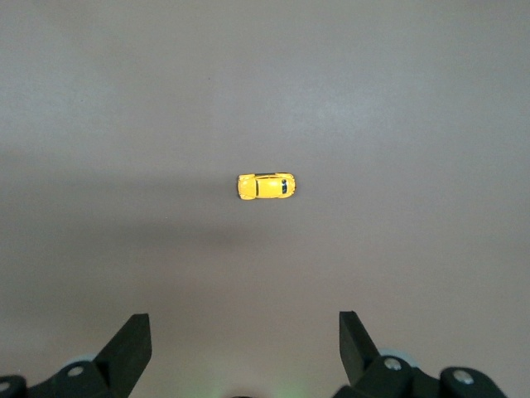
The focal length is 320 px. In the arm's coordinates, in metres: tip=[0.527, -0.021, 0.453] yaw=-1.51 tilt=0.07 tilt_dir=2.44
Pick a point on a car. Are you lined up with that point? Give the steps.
Car: pixel (265, 185)
Spot straight below the gripper: (270, 194)
Gap right in the picture ≈ -0.010 m
Gap up in the picture ≈ 0.016 m
Picture right, in the arm's axes = (cos(yaw), sin(yaw)) = (cos(-1.51), sin(-1.51)) = (0.061, -0.998)
Picture up, in the arm's axes = (-sin(yaw), cos(yaw)) = (0.998, 0.061)
Move = gap right × picture right + gap up × picture up = -0.010 × (0.061, -0.998) + 0.016 × (0.998, 0.061) = (0.015, 0.011) m
Goal = tip + move = (0.527, -0.021) + (0.015, 0.011) = (0.542, -0.010) m
Distance to move = √(0.015² + 0.011²) = 0.019 m
Lined up (within 0.02 m)? 0.019 < 0.02, so yes
